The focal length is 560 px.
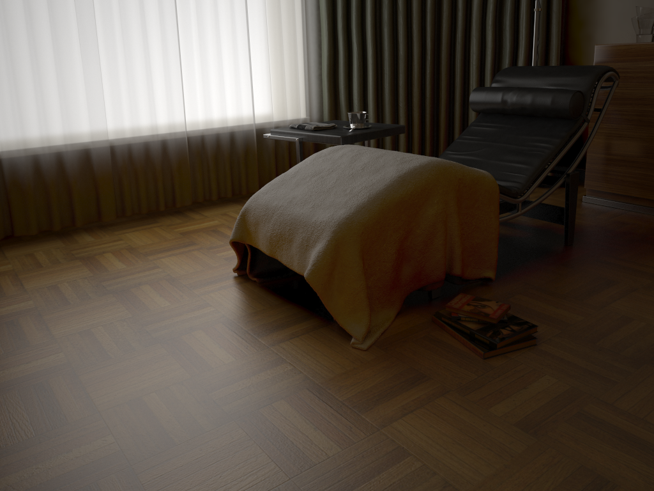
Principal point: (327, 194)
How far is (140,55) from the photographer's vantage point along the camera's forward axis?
3125 millimetres

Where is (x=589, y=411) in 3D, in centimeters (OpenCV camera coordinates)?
(66, 54, 141)

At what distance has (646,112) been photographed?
2.95m

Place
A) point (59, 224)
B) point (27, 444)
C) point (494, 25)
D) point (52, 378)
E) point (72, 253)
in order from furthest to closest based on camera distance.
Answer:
point (494, 25) > point (59, 224) > point (72, 253) > point (52, 378) > point (27, 444)

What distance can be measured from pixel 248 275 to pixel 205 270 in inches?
9.6

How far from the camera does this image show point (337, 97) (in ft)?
12.7

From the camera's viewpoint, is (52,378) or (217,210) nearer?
(52,378)

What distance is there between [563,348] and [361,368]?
62cm

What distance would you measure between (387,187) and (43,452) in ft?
3.98

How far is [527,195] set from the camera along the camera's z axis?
237cm

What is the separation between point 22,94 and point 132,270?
111 centimetres

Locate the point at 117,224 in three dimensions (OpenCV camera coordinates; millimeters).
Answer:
(-1194, 167, 3209)

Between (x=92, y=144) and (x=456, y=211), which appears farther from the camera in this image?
(x=92, y=144)

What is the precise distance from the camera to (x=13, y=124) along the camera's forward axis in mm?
2789

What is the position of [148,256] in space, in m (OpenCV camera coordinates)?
(-0.84, 0.29, 2.66)

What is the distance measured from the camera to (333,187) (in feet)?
6.60

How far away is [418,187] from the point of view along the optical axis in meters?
1.93

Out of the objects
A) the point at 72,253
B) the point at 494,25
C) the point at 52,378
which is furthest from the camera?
the point at 494,25

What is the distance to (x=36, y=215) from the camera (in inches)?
115

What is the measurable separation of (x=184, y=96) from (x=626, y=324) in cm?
256

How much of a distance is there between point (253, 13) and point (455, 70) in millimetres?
1357

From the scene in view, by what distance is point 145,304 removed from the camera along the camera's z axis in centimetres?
212
